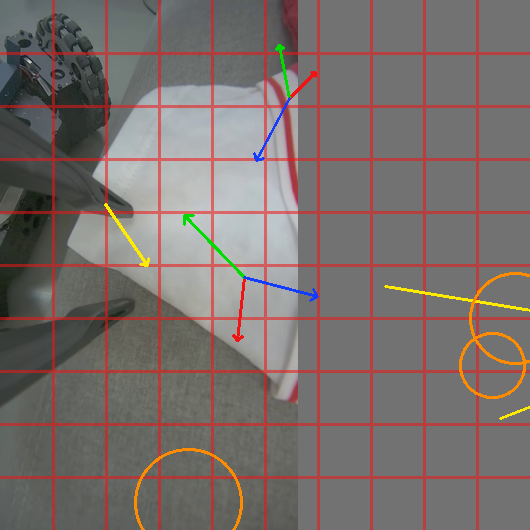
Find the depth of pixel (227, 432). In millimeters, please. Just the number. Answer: 76
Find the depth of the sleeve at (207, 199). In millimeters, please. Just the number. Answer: 96
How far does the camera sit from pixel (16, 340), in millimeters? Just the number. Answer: 60
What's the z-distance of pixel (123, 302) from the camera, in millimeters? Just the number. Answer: 92
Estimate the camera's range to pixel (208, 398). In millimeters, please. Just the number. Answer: 80
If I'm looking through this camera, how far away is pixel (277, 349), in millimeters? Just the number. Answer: 73
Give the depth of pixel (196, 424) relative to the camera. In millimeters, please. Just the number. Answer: 78
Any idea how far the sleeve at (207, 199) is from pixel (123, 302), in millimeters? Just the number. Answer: 62
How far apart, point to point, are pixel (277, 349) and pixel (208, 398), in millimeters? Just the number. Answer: 33
